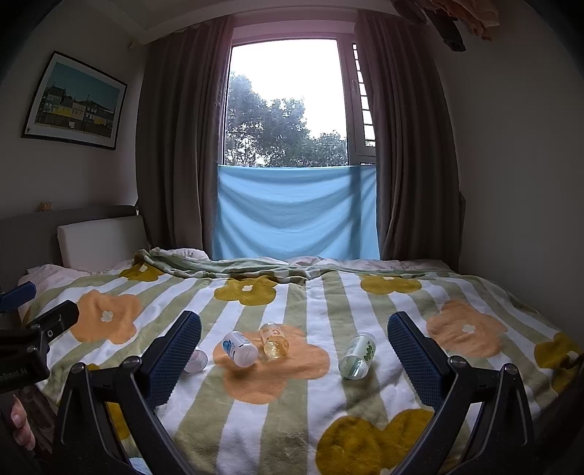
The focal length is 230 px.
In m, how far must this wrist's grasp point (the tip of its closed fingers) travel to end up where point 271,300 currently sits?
0.661

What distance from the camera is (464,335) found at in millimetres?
448

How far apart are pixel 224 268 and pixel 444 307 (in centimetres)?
90.1

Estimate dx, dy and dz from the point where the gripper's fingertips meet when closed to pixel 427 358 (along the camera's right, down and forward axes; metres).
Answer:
(0.057, 0.010, -0.055)

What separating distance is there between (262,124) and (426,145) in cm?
105.6

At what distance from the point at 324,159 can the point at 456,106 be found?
0.995 meters

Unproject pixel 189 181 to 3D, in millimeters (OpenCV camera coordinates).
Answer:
(-593, -386, 1170)

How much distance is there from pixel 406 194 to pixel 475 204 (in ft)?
1.461

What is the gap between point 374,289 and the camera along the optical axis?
30.22 inches

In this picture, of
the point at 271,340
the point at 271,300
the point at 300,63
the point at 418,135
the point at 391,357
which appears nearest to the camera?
the point at 391,357

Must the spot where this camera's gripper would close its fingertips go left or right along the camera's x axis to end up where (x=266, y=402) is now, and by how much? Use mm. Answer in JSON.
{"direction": "left", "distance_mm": 47}

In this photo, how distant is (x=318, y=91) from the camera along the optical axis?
127.1cm

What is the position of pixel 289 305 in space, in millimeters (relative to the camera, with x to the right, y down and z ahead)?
(-10, 191, 737)

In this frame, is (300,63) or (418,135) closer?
(418,135)

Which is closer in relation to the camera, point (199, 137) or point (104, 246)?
point (104, 246)

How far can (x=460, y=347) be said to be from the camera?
414 mm

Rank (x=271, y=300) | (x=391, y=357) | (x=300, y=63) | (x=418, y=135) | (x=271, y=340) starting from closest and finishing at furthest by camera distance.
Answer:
(x=391, y=357)
(x=271, y=340)
(x=271, y=300)
(x=418, y=135)
(x=300, y=63)

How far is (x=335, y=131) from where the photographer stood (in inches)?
52.49

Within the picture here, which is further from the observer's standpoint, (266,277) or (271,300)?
(266,277)

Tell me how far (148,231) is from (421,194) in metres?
1.709

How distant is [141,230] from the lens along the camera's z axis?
1.204 meters

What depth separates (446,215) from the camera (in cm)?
114.7

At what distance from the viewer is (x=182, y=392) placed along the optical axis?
32.8cm

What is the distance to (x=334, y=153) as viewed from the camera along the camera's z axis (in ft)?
4.463

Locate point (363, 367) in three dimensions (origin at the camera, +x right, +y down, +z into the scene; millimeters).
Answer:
(139, 233, 381)

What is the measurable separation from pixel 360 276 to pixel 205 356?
0.672 m

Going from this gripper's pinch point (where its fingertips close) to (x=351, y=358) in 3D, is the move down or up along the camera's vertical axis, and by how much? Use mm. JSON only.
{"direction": "down", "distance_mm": 178}
